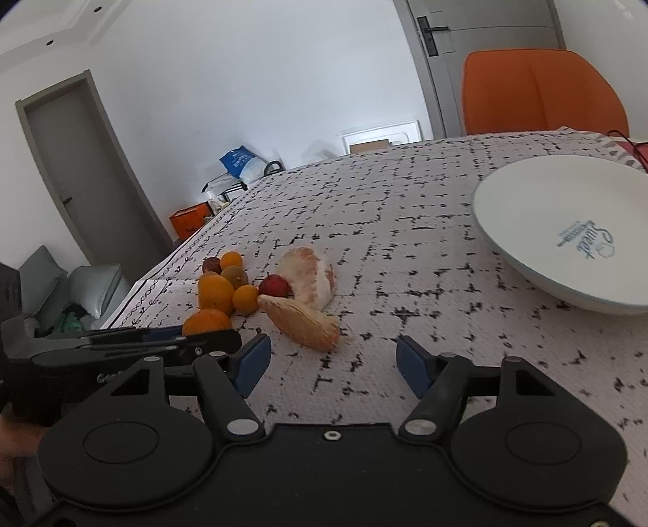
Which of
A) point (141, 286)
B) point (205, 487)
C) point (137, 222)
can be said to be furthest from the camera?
point (137, 222)

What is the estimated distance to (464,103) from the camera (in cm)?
56.5

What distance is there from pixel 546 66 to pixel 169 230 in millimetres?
2946

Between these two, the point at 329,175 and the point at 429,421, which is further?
the point at 329,175

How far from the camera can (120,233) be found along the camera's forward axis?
85.49 inches

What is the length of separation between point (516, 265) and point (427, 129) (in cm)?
165.1

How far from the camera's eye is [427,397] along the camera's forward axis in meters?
0.069

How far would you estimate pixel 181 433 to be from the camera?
0.049m

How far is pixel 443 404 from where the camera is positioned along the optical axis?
0.213 feet

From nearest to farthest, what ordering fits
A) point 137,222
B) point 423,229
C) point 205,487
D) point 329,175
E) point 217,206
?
point 205,487, point 423,229, point 329,175, point 217,206, point 137,222

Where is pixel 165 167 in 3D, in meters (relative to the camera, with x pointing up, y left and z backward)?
(0.883, 1.478, -2.254)

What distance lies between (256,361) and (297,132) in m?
1.914

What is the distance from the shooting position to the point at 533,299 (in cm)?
16.3

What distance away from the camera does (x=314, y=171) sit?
1.757 feet

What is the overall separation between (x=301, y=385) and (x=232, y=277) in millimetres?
137

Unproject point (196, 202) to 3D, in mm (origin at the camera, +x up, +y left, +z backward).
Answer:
(570, 1192, -2388)

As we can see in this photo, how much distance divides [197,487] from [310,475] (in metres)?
0.020

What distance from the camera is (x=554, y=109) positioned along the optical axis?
53.5 cm

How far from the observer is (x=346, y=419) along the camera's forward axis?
14.7cm

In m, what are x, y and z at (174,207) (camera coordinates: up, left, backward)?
(0.565, 1.484, -2.505)

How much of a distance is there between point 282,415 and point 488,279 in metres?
0.162

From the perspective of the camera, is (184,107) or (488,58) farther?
(184,107)
